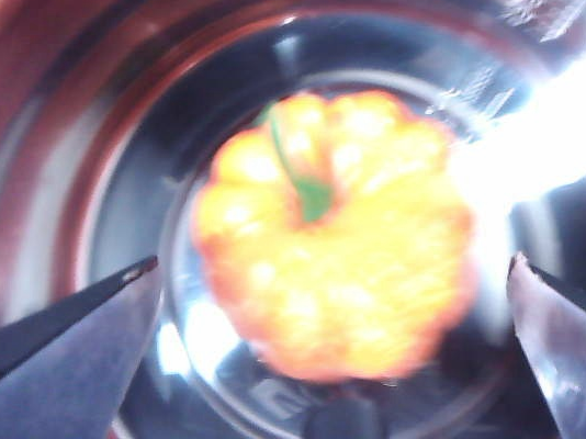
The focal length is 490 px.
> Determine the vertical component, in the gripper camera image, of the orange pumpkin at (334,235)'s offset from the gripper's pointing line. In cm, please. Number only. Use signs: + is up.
1.4
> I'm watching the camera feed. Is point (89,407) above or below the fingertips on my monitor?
Below.
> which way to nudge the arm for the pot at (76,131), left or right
left
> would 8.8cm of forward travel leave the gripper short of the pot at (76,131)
No.
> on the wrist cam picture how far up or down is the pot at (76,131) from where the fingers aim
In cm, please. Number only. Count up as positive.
2.6
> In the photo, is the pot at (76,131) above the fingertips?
Yes.
